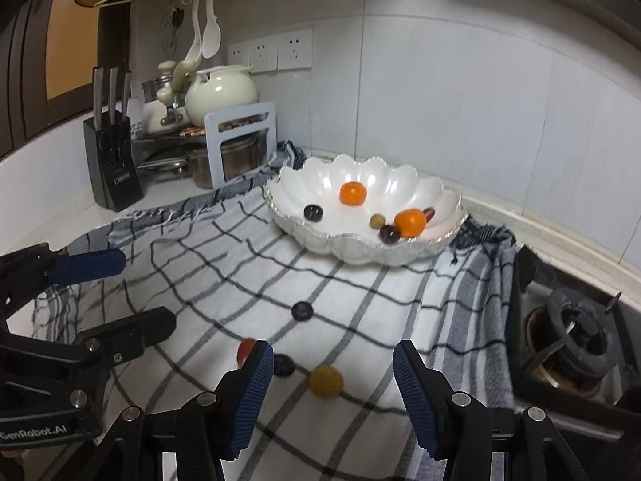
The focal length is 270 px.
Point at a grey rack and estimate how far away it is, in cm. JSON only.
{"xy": [241, 144], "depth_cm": 48.7}
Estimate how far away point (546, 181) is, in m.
0.343
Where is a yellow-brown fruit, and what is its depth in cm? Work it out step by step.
Pixel: (325, 380)
Edge pixels: (309, 373), (342, 391)
Apparent span = √((342 - 309)² + (391 - 373)²) = 38 px
True span ≈ 2.9 cm
Distance = focal length · true span / apparent span = 270 · 2.9 / 38 = 20.6 cm
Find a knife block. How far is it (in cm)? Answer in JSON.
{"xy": [112, 162], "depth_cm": 40.5}
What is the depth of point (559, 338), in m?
0.187
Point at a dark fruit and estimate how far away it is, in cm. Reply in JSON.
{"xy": [303, 311], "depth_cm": 26.5}
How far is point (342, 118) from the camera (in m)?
0.480
